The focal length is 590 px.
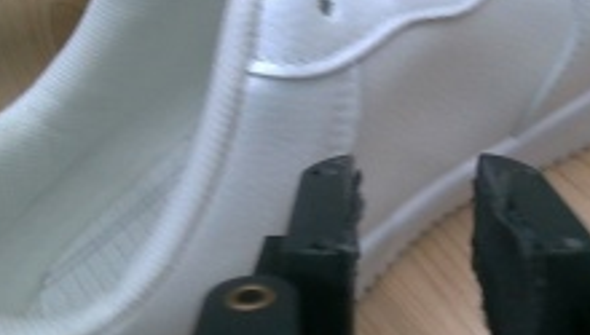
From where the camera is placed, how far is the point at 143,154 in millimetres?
172

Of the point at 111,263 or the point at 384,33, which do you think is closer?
the point at 384,33

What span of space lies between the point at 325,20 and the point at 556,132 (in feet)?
0.29

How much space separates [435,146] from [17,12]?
27.2 cm

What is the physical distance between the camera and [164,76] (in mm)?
160

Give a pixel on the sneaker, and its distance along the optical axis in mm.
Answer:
(339,81), 110 mm

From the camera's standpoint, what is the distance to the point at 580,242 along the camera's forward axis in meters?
0.07

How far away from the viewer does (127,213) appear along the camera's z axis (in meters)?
0.17

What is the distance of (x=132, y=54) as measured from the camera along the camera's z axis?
0.15m

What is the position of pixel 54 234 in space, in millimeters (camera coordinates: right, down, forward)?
(-66, 19, 170)

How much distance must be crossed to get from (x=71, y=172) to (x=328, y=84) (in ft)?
0.29

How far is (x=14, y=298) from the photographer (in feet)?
0.55

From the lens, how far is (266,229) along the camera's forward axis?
105 mm

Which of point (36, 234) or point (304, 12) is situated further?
point (36, 234)

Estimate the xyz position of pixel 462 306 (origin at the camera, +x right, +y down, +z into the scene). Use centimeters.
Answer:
(4.9, 4.0, 16.4)

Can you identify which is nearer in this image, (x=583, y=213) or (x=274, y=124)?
(x=274, y=124)

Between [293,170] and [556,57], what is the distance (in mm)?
79

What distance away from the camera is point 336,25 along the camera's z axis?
108mm
